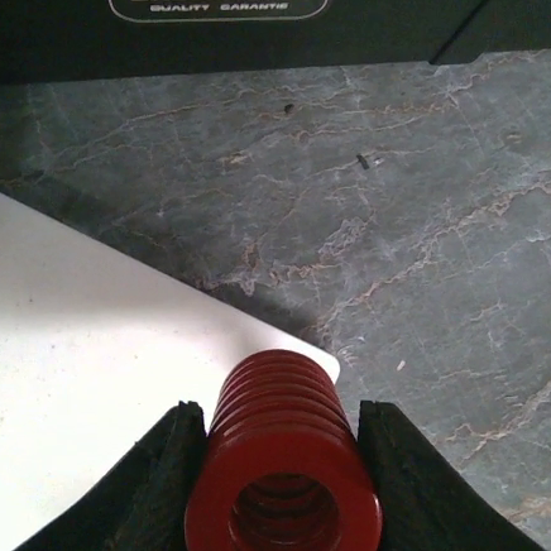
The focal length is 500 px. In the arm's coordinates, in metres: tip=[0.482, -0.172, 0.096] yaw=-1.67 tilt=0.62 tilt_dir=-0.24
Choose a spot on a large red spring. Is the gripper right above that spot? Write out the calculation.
Large red spring: at (283, 501)
Spot straight below the gripper: (290, 451)
Offset right in the picture ≈ -0.001 m
Offset up in the picture ≈ -0.006 m
Picture right, in the arm's axes = (cos(yaw), sin(yaw)) = (cos(-1.67), sin(-1.67)) = (-0.099, -0.995)
Picture up, in the arm's axes = (-sin(yaw), cos(yaw)) = (0.995, -0.099)
Move = offset right × picture right + offset up × picture up = -0.001 × (-0.099, -0.995) + (-0.006) × (0.995, -0.099) = (-0.006, 0.002) m
Goal = tip + move = (0.482, -0.172) + (-0.006, 0.002) = (0.476, -0.170) m
Length of the move = √((-0.006)² + 0.002²) = 0.006 m
Lined up (within 0.02 m)? 0.006 < 0.02, so yes
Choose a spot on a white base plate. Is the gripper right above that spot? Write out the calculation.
White base plate: at (28, 360)
Spot straight below the gripper: (290, 451)
Offset right in the picture ≈ -0.078 m
Offset up in the picture ≈ 0.018 m
Picture right, in the arm's axes = (cos(yaw), sin(yaw)) = (cos(-1.67), sin(-1.67)) = (-0.099, -0.995)
Picture up, in the arm's axes = (-sin(yaw), cos(yaw)) = (0.995, -0.099)
Move = offset right × picture right + offset up × picture up = -0.078 × (-0.099, -0.995) + 0.018 × (0.995, -0.099) = (0.026, 0.076) m
Goal = tip + move = (0.482, -0.172) + (0.026, 0.076) = (0.508, -0.096) m
Length of the move = √(0.026² + 0.076²) = 0.080 m
Lined up (within 0.02 m)? 0.080 ≥ 0.02, so no
